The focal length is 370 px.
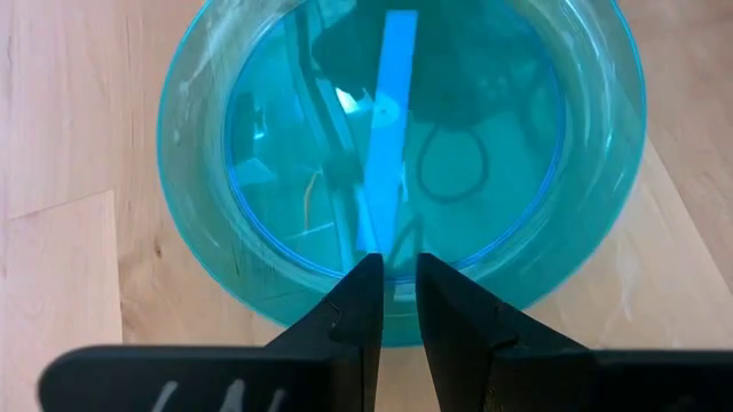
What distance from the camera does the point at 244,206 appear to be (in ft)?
0.432

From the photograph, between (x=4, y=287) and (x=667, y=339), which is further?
(x=4, y=287)

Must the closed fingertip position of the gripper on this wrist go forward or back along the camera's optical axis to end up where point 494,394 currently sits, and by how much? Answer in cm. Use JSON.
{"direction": "back", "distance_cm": 5.1}

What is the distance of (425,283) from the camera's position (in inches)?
3.73

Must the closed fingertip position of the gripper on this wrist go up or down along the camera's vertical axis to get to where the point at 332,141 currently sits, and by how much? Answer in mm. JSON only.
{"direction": "up", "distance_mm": 44}

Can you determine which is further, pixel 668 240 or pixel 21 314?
pixel 21 314

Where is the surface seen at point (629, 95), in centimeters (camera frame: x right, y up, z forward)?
(8.4, 3.7, 11.9)

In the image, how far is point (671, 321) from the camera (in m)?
0.105

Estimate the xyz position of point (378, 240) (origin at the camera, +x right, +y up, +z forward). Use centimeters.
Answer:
(0.3, -1.0, 12.2)

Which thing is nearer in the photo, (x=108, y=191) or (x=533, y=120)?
(x=533, y=120)

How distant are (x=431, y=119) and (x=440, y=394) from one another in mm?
86

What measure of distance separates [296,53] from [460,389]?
0.126 m

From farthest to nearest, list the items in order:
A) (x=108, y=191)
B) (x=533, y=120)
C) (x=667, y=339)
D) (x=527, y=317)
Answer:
(x=108, y=191), (x=533, y=120), (x=667, y=339), (x=527, y=317)

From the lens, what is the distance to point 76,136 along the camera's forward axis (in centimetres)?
15.4

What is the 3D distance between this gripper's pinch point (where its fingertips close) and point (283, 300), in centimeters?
4.1

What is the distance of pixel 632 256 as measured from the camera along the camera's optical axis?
11.1 cm

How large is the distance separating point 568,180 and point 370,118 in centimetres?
6.9

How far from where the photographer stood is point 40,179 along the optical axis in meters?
0.152

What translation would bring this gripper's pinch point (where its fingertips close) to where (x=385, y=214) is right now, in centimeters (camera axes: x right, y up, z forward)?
(-0.5, 1.8, 1.5)

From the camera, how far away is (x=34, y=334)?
0.135 m

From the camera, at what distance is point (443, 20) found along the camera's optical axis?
0.137m

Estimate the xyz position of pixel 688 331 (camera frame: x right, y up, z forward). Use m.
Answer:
(0.090, -0.034, 0.104)

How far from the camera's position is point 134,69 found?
0.159m

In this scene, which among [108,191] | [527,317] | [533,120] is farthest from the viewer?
[108,191]

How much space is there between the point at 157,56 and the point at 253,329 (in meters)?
0.124

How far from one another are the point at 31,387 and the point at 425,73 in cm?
17.9

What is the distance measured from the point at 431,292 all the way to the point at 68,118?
0.170 metres
